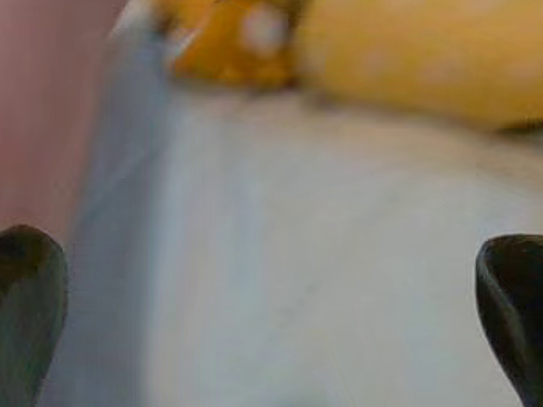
Looking at this photo, what's the depth of pixel (221, 302)? Report lengths in cm. The camera is 22.6 cm from pixel (221, 302).
Which lies at the greater depth: pixel (237, 290) or pixel (323, 111)? pixel (323, 111)
Quick one: depth of pixel (526, 323)? Report lengths in cm. Maybe 9.0 cm.
5 cm — is pixel (512, 262) closer than that to the camera? True or false? false
Estimate the camera's range to pixel (165, 265). Report lengths in cm. Its depth is about 24.2 cm.
Estimate how far from the lens pixel (354, 237) is. Report lengths in cm. About 22.6 cm.
Could you tell me how far apart pixel (512, 262) and pixel (165, 265) really are? Report lengths in cm. That's roughly 16.5 cm.
Based on this photo, what's the distance between pixel (526, 323) and pixel (237, 290)? Report lengths in cm. ~14.6 cm
